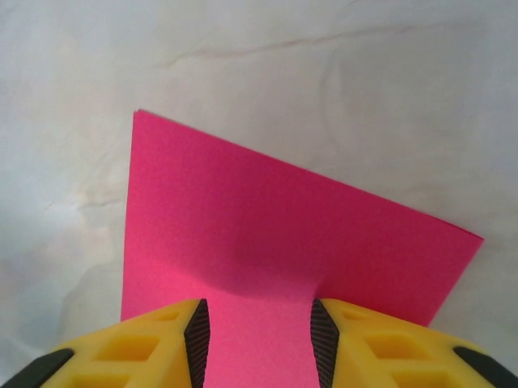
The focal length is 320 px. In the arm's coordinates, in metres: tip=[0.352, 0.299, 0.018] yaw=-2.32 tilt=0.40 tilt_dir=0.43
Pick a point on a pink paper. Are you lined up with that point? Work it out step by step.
Pink paper: at (232, 226)
Where the gripper would land: (267, 302)
Gap right in the picture ≈ -0.011 m
Gap up in the picture ≈ 0.024 m
Picture right, in the arm's axes = (cos(yaw), sin(yaw)) = (cos(-2.32), sin(-2.32)) = (-0.681, -0.732)
Picture up, in the arm's axes = (-sin(yaw), cos(yaw)) = (0.732, -0.681)
Move = gap right × picture right + gap up × picture up = -0.011 × (-0.681, -0.732) + 0.024 × (0.732, -0.681) = (0.025, -0.008) m
Target = tip + move = (0.352, 0.299) + (0.025, -0.008) = (0.377, 0.291) m
Distance to move = √(0.025² + (-0.008)²) = 0.026 m
Lined up (within 0.02 m)? 0.026 ≥ 0.02, so no
